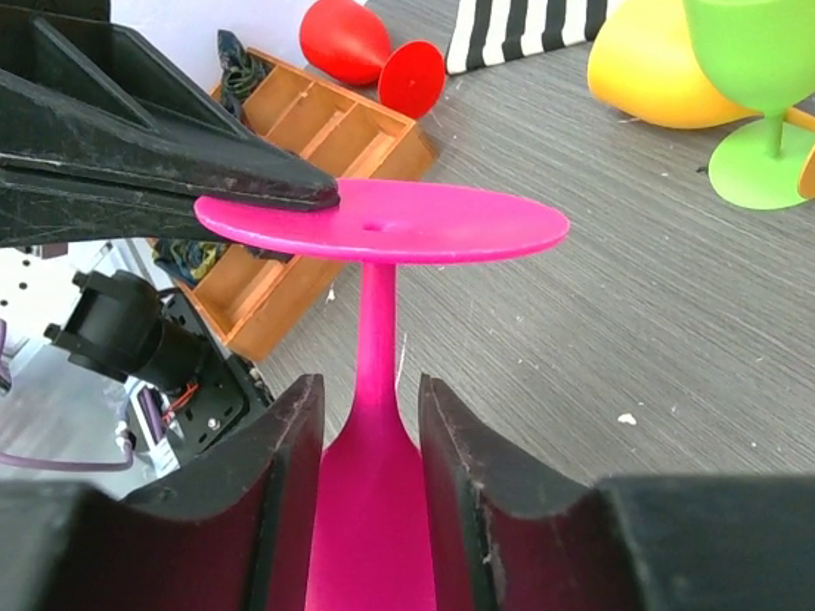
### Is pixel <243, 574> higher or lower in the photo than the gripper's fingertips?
Lower.

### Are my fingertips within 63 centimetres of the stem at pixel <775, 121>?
Yes.

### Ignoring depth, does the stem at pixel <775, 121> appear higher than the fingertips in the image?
Yes.

